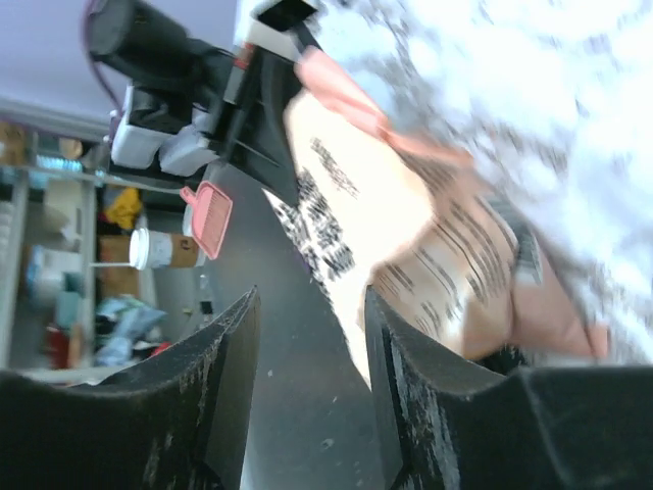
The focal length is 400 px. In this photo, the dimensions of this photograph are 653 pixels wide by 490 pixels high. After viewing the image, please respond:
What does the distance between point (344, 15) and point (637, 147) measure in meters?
0.425

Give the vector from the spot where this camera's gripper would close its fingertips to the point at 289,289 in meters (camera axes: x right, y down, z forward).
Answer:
(-0.054, 0.044, 0.457)

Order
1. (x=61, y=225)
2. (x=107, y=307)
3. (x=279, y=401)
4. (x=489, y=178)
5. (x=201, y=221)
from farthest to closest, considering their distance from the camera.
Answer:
(x=61, y=225) > (x=107, y=307) > (x=201, y=221) > (x=279, y=401) > (x=489, y=178)

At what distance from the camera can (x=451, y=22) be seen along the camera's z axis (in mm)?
397

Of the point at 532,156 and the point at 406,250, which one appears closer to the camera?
the point at 406,250

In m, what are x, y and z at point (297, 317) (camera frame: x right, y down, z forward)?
(-0.046, 0.102, 0.581)

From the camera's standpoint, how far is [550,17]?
31.6 centimetres

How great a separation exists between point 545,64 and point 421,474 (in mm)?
346

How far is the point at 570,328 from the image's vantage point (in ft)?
0.897

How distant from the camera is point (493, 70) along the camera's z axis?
13.94 inches

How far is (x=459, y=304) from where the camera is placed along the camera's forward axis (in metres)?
0.242

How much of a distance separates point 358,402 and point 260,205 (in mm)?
385

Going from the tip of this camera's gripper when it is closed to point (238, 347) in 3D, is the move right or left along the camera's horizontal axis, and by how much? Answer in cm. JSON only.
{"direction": "left", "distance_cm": 1.9}

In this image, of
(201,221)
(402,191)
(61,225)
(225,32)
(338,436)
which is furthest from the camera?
(61,225)

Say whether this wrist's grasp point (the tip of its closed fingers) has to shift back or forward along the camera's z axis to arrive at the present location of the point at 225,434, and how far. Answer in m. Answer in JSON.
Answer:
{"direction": "back", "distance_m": 0.051}

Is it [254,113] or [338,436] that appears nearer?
[254,113]

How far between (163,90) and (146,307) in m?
2.074

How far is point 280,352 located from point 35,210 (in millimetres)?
2348

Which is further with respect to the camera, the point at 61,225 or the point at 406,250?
the point at 61,225

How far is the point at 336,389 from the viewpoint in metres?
0.497

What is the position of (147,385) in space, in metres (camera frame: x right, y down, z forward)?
(-0.031, 0.023, 0.067)

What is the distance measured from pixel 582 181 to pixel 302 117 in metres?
0.213

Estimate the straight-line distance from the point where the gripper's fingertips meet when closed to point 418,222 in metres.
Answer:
0.109

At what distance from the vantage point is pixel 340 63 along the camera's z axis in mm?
549

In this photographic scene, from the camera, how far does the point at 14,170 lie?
234.5cm

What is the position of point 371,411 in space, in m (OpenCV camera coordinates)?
(0.047, 0.182, 0.442)

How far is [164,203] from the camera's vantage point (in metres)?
2.675
